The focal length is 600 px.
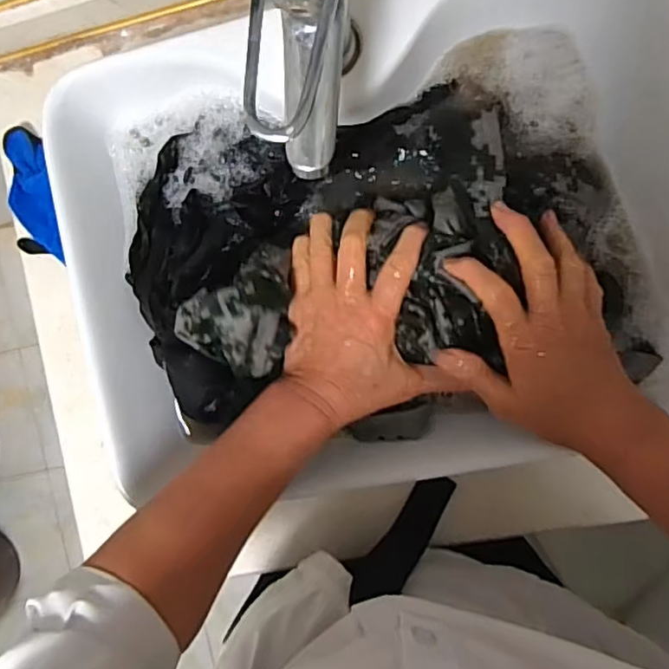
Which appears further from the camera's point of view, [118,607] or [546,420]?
[546,420]

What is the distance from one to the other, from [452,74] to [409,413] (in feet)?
0.917

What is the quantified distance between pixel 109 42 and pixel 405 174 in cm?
33.4

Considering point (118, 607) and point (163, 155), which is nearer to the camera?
point (118, 607)

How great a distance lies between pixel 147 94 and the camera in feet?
1.638

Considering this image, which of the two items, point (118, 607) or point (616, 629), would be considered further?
point (616, 629)

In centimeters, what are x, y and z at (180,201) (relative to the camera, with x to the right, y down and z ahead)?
(-13.5, -11.7, 50.1)

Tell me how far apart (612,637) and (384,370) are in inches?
10.29

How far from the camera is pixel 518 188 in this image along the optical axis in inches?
19.18

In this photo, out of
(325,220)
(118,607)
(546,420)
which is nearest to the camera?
(118,607)

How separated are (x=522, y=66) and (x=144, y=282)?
355mm

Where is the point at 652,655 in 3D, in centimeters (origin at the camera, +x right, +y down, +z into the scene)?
(22.6, 22.9, 48.8)

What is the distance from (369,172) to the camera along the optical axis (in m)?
0.521

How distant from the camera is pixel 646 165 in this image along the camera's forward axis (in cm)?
46.7

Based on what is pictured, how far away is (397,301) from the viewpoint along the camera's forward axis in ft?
1.483

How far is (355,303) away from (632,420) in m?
0.192

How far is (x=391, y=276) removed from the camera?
451 millimetres

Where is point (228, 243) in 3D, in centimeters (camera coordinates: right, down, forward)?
(-9.1, -7.8, 49.2)

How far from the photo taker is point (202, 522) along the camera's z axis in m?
0.395

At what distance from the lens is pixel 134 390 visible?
0.492 m

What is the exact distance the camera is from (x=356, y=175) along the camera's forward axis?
52.0 centimetres

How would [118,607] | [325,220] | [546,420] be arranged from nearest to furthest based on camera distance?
[118,607]
[546,420]
[325,220]

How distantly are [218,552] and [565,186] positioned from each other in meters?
0.373
